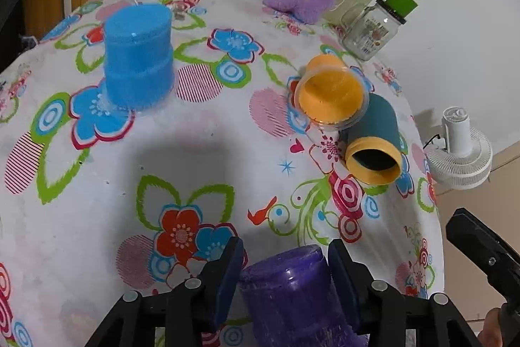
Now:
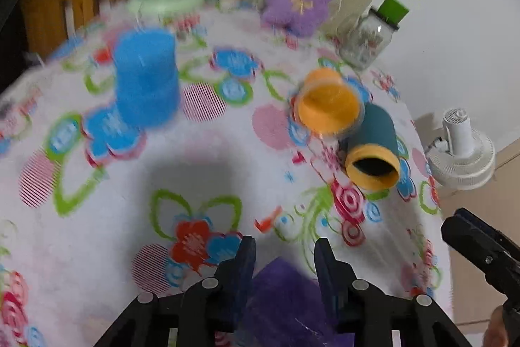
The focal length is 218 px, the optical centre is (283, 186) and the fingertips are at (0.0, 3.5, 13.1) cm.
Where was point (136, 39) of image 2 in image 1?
[129, 11]
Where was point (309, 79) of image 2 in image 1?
[312, 65]
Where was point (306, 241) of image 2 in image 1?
[301, 235]
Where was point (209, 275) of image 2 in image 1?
[197, 270]
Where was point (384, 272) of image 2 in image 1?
[380, 270]
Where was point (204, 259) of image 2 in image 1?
[192, 253]
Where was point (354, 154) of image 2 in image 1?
[355, 145]
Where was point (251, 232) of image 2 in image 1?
[243, 224]
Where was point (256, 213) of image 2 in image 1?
[250, 204]
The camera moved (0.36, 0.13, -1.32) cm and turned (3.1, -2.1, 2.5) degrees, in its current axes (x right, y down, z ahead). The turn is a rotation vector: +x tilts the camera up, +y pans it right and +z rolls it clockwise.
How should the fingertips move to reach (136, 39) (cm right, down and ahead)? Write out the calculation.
Same point in image 1: (129, 11)
Lens distortion: too large to triangulate
Estimated depth ≈ 11.2 cm
Right of the camera ≈ -11.6 cm
Down from the camera ≈ -11.6 cm
Offset = (right, down, depth) − fingertips = (-11.6, -11.6, 11.2) − (0.0, 3.5, 13.1) = (-11.6, -15.1, -1.9) cm
Is that point where the fingertips would close? no
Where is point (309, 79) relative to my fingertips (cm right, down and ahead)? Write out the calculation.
Same point in image 1: (312, 65)
Lens distortion: too large to triangulate
Estimated depth ≈ 23.5 cm
Right of the camera ≈ 3.1 cm
Down from the camera ≈ -12.6 cm
Offset = (right, down, depth) − fingertips = (3.1, -12.6, 23.5) − (0.0, 3.5, 13.1) = (3.1, -16.1, 10.4) cm
Is that point where the fingertips would close? no
